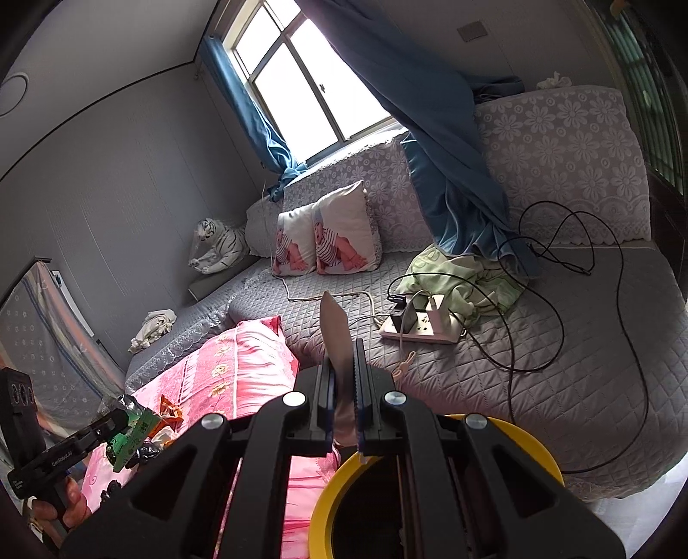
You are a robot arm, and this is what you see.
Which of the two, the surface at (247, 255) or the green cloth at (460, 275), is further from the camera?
surface at (247, 255)

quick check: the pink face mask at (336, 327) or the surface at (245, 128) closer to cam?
pink face mask at (336, 327)

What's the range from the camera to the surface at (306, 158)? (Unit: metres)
2.0

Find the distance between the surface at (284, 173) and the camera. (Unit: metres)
1.9

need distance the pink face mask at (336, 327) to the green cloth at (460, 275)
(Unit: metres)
0.6

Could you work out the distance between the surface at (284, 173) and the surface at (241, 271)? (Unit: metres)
1.0

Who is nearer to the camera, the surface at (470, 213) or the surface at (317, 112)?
surface at (470, 213)

